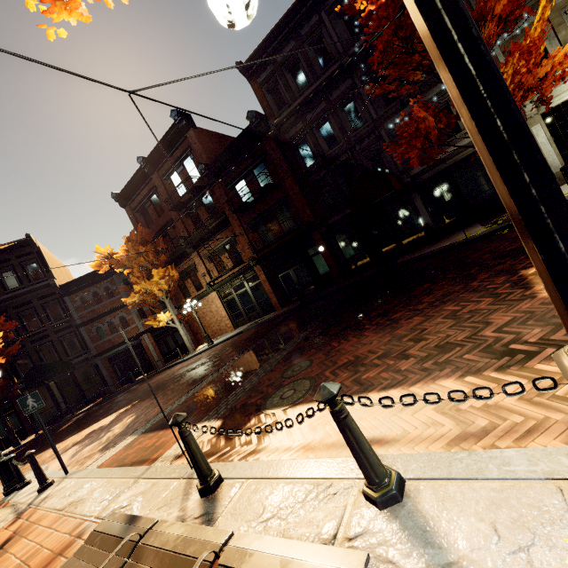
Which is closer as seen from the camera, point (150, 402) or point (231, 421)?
point (231, 421)

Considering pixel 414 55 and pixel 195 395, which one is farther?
pixel 414 55

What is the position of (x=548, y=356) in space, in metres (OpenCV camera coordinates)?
(2.52, 0.69, 2.71)

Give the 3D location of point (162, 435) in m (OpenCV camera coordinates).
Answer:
(-2.62, 3.28, 6.15)

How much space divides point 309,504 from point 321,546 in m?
1.18

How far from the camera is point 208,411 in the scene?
6215mm

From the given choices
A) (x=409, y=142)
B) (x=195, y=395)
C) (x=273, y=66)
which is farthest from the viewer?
(x=273, y=66)

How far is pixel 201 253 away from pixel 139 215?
755cm

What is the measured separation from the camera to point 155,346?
24.4m

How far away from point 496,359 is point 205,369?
10.8 meters

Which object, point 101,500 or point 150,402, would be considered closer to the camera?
point 101,500

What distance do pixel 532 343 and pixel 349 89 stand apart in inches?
630

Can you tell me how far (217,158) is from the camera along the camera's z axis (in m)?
18.7

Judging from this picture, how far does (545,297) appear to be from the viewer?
12.5 ft

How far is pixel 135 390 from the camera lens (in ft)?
59.2

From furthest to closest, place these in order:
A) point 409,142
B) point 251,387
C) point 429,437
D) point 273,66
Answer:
point 273,66
point 409,142
point 251,387
point 429,437

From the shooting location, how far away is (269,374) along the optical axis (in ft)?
21.7

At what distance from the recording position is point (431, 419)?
266 cm

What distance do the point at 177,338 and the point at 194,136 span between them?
16279mm

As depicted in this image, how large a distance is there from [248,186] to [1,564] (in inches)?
718

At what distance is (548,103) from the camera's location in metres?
8.03

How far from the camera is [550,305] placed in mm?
3545

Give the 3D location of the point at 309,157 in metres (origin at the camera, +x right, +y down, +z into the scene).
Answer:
(1.51, -7.53, 16.91)
